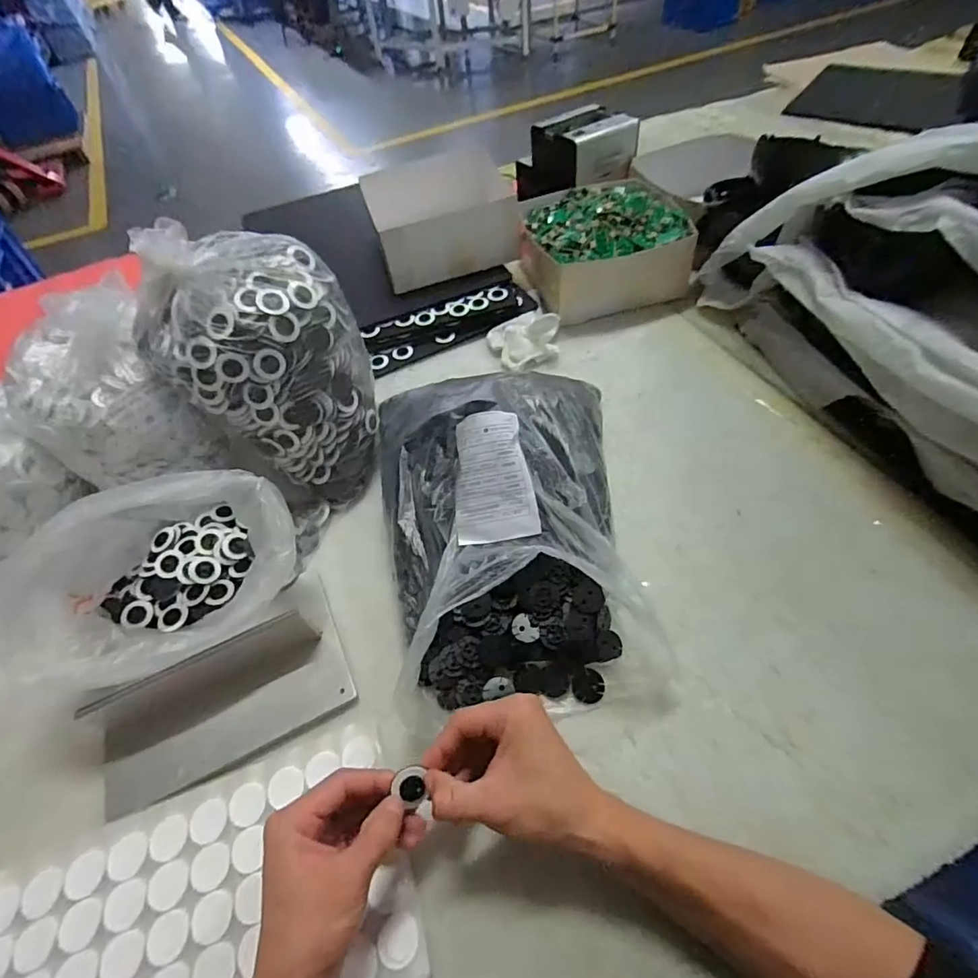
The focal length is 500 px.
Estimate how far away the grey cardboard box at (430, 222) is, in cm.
78.7
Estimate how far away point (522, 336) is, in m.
0.661
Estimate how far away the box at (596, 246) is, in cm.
75.5
